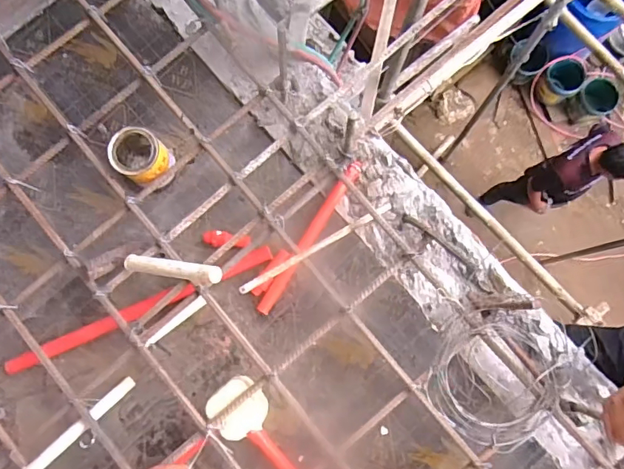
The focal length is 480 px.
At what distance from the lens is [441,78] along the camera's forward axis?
2.16 metres

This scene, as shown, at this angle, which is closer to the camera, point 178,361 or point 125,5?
point 178,361

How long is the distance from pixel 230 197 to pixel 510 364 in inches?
21.72

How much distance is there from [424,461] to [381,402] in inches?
4.49

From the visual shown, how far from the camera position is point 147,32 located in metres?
0.95

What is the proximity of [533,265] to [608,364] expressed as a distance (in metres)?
1.04

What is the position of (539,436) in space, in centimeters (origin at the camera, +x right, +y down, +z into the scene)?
(38.1, 33.8, 80.9)

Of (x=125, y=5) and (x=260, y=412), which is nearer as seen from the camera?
(x=260, y=412)

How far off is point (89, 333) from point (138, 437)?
0.654 feet

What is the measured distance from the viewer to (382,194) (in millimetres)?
868

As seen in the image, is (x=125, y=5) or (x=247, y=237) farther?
(x=125, y=5)

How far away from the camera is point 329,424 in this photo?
2.751ft

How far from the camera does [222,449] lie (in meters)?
0.76

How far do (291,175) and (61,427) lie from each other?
1.912 ft

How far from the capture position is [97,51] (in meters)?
0.95

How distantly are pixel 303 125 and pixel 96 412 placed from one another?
0.60 metres

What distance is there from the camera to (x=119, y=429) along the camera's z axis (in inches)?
32.79

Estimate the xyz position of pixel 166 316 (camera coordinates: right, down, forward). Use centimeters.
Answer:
(-24.6, 13.8, 81.3)

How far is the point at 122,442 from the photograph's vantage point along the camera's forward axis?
82.6cm

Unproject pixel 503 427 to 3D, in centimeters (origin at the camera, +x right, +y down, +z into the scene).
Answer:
(30.7, 30.9, 77.5)

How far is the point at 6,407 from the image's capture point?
2.768 ft
